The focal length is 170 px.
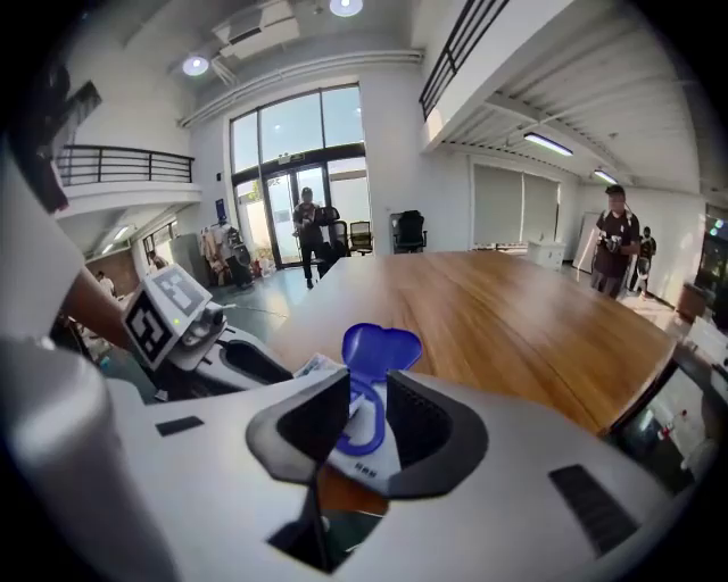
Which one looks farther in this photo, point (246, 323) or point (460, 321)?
point (246, 323)

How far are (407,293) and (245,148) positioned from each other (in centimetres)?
589.9

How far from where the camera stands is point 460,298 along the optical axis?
0.414 metres

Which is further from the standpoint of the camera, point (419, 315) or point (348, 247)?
point (348, 247)

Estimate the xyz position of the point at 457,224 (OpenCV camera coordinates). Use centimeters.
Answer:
(216.7, -145.2, 361.5)

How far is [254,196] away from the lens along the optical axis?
389.2 cm

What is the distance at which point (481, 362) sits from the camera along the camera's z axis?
220 millimetres

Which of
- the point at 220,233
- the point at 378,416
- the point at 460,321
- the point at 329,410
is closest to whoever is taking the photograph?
the point at 329,410

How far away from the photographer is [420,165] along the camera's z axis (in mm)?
3190

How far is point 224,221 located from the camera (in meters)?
3.813

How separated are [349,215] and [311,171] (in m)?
1.489

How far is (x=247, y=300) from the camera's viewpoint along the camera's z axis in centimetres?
271.6

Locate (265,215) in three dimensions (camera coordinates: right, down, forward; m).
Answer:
(-2.674, -1.907, 4.041)

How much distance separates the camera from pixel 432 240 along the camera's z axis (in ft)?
12.270

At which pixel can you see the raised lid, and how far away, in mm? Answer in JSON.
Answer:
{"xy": [381, 347], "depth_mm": 214}

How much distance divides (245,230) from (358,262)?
196.92 inches

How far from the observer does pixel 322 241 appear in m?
1.991

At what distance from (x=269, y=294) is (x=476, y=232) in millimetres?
4813
